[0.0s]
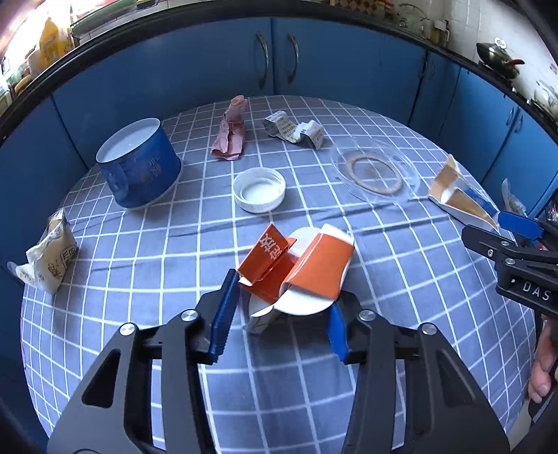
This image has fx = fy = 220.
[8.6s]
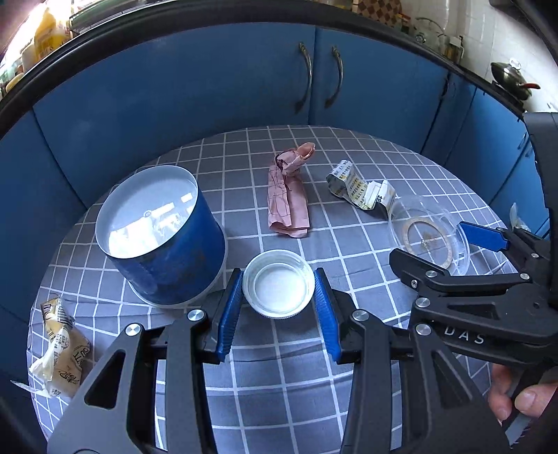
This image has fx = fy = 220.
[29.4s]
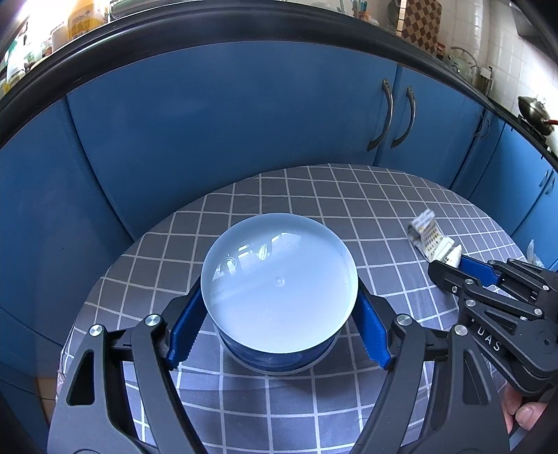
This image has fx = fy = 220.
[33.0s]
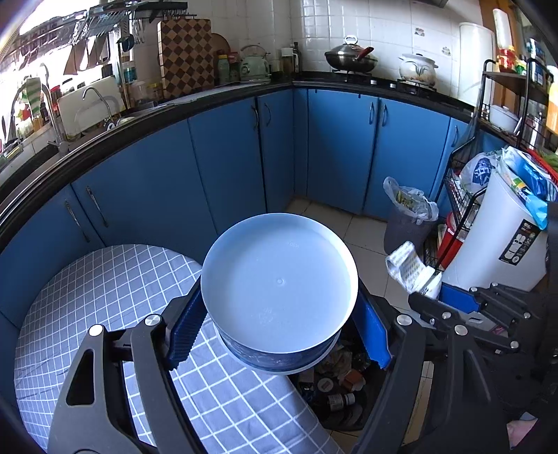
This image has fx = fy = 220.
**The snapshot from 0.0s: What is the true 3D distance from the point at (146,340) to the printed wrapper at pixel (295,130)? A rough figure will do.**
Approx. 9 inches.

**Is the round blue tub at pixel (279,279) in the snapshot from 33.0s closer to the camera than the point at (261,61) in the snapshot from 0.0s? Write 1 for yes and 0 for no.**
1

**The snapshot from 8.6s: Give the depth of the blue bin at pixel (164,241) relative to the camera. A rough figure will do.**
Approx. 4 inches.

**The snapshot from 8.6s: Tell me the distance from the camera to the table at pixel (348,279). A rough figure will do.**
Approx. 5 inches.

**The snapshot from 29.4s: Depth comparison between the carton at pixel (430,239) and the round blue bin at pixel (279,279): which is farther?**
The carton.

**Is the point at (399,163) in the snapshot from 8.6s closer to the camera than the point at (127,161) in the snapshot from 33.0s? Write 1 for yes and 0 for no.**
1

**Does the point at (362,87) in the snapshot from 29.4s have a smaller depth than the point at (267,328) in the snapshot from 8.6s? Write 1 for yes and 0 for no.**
0

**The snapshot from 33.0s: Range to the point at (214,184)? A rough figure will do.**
Approx. 29 inches.

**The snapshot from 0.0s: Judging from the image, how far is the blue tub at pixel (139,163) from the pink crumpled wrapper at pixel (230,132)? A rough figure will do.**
Approx. 4 inches.

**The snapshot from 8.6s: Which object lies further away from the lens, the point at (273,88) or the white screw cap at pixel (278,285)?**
The point at (273,88).

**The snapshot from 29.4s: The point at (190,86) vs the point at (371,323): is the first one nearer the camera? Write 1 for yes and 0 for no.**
0

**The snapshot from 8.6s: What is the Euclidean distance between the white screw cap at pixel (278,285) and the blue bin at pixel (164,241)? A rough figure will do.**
Approx. 3 inches.

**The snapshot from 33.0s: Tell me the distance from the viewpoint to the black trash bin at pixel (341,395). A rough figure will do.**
Approx. 14 inches.

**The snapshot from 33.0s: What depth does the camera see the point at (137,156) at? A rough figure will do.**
Approx. 17 inches.

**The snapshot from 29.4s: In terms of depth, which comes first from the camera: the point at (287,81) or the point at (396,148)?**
The point at (287,81).

